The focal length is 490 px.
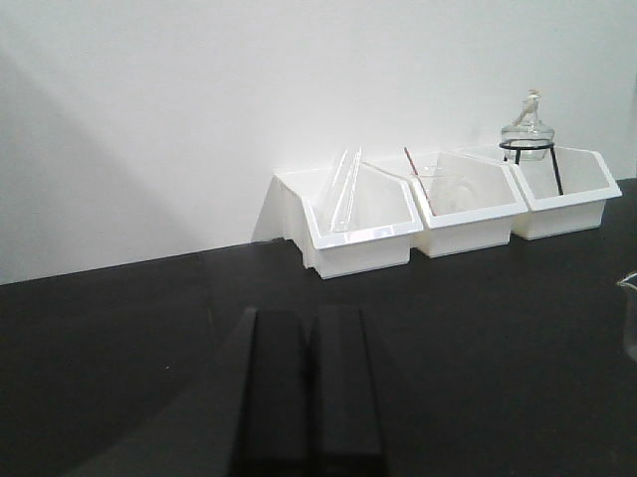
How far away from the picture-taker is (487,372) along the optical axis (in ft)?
1.418

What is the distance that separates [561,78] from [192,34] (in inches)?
26.11

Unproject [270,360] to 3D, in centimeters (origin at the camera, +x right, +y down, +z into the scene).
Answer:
(-0.7, 2.8, 9.5)

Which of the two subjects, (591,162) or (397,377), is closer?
(397,377)

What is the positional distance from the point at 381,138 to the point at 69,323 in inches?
21.73

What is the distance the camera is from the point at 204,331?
0.546m

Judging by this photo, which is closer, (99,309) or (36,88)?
(99,309)

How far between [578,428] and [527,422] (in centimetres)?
3.4

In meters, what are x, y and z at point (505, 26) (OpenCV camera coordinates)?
(0.340, -0.328, 0.855)

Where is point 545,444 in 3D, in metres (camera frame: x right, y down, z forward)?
(0.166, 0.160, 0.346)

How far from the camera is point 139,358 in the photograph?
0.503 metres

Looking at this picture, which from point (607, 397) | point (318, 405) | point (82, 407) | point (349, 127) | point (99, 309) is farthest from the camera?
point (349, 127)

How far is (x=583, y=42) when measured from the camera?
90.6 cm

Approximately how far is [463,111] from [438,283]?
396mm

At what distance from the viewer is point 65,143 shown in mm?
715

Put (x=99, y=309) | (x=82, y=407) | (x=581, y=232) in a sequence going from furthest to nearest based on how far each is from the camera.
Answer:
(x=581, y=232) → (x=99, y=309) → (x=82, y=407)

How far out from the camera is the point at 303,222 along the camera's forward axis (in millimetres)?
670

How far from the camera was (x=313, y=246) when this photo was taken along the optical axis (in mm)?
644

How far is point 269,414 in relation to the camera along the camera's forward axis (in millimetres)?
81

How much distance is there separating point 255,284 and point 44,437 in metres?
0.307

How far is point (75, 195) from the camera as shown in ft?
2.415

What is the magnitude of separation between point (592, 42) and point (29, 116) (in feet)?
3.135

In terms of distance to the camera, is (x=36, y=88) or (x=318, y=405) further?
(x=36, y=88)
